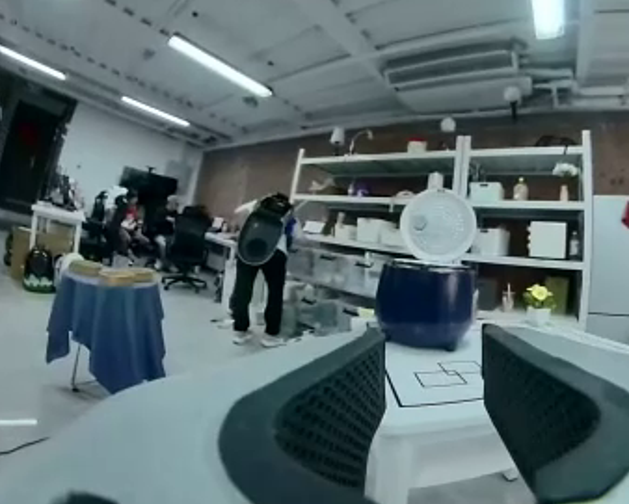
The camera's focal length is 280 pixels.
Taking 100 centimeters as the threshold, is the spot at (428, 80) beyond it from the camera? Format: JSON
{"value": true}
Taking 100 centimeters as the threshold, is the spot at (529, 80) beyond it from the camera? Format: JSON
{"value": true}
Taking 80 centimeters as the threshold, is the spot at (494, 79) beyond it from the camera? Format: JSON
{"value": true}
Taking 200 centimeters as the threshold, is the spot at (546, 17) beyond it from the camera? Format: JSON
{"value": false}
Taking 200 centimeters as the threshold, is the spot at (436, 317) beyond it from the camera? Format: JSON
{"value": false}
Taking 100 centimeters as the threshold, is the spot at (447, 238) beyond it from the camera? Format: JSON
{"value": false}
